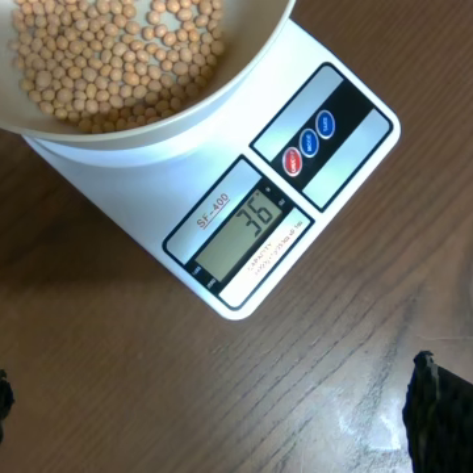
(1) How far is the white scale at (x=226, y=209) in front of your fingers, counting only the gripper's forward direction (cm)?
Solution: 14.8 centimeters
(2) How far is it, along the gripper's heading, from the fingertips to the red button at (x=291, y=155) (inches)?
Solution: 6.6 inches
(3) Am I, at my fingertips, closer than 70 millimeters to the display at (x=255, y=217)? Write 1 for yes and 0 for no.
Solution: 0
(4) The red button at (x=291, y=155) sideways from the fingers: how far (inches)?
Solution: right: 1.8 inches
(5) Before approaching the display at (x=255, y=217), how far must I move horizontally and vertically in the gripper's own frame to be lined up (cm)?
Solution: right: 2.5 centimeters; down: 2.3 centimeters
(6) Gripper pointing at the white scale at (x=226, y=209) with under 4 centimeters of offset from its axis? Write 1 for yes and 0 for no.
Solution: 1
